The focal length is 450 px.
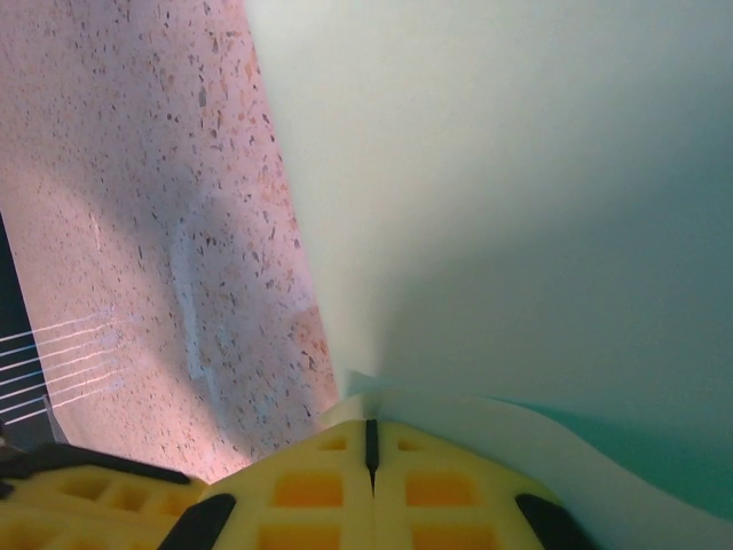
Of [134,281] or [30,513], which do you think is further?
[134,281]

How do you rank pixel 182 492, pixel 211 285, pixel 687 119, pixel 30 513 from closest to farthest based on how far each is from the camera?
pixel 687 119
pixel 30 513
pixel 182 492
pixel 211 285

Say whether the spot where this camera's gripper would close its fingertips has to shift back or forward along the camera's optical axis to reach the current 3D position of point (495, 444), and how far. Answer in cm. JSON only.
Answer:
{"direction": "back", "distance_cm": 2.2}

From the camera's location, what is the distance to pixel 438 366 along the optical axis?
77 millimetres

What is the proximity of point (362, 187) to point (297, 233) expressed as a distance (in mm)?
25

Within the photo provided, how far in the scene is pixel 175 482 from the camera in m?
0.115

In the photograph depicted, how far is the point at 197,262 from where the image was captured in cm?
14.1

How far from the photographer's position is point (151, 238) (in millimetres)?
164

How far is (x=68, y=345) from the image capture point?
35.4 centimetres

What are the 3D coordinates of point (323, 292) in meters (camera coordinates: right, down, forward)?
(-0.010, 0.003, 0.097)

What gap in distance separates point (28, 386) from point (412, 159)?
0.630 m

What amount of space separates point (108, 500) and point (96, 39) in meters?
0.152

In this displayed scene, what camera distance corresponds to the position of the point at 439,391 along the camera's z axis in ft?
0.258

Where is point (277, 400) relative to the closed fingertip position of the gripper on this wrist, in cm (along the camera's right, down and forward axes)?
(-2.7, -0.1, 3.2)

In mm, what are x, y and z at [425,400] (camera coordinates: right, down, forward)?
(10, 22, 81)

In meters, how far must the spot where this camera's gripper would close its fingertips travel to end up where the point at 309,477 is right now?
0.025

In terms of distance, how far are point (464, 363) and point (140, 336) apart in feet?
0.584

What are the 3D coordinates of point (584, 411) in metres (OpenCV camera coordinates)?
(0.029, 0.018, 0.060)

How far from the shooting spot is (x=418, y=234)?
0.074 meters

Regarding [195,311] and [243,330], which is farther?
[195,311]

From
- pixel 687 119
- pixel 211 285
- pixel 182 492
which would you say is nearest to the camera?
pixel 687 119

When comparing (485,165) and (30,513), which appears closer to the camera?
(485,165)

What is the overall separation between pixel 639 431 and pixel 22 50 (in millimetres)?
315

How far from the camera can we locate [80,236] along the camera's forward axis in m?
0.241

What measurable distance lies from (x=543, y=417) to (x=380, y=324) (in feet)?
0.108

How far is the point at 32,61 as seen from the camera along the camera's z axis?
0.746 feet

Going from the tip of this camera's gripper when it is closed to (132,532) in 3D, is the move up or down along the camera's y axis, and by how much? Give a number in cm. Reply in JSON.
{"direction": "down", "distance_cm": 1.8}
